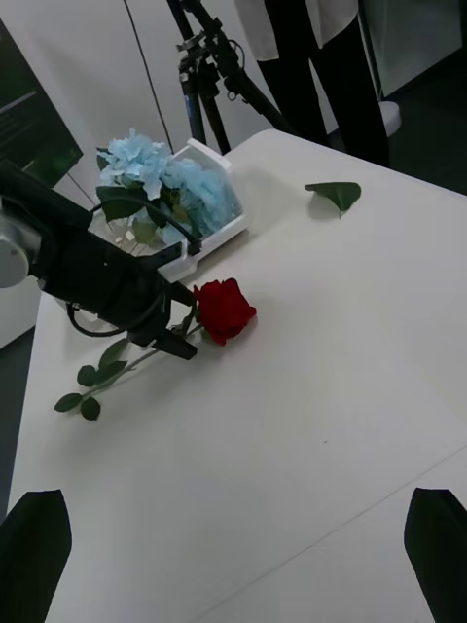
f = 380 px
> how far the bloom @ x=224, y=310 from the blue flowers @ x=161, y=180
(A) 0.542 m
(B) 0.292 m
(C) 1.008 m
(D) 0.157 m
(B) 0.292 m
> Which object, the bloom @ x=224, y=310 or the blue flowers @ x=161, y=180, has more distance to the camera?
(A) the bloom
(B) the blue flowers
(B) the blue flowers
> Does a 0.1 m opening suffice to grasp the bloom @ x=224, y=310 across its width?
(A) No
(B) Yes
(B) Yes
